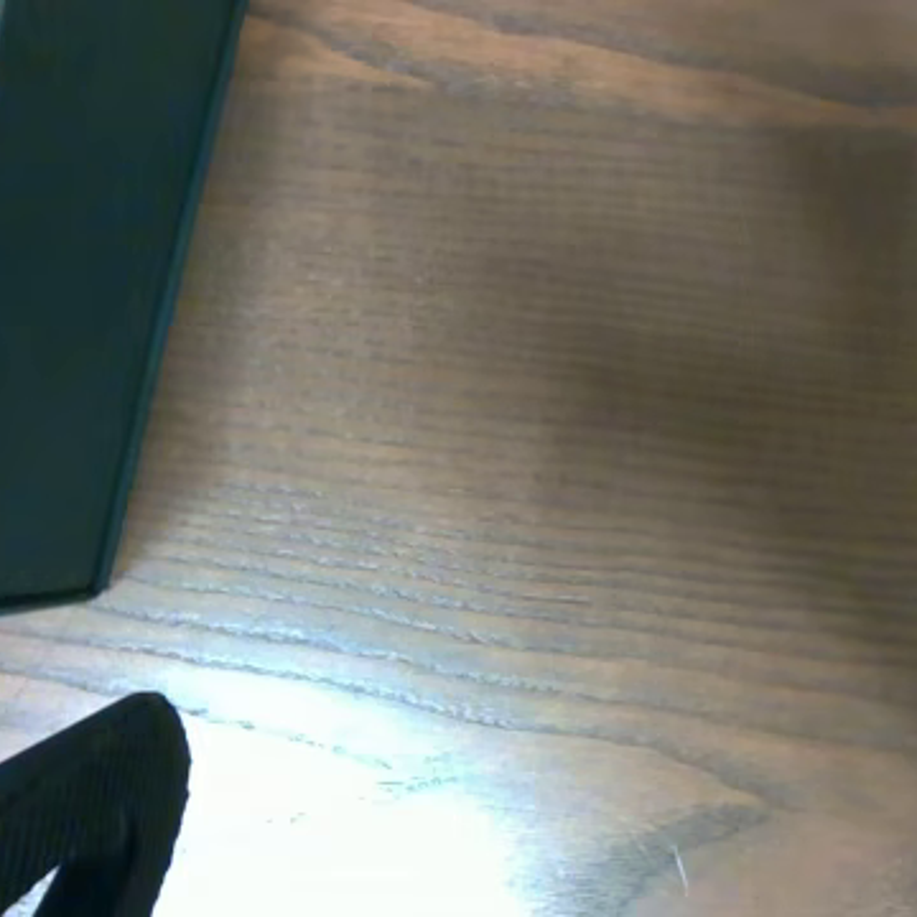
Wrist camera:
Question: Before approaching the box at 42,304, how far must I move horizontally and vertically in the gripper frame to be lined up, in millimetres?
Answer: 109 millimetres to the left and 29 millimetres up

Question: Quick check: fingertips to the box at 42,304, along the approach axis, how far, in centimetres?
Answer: 9.4 centimetres

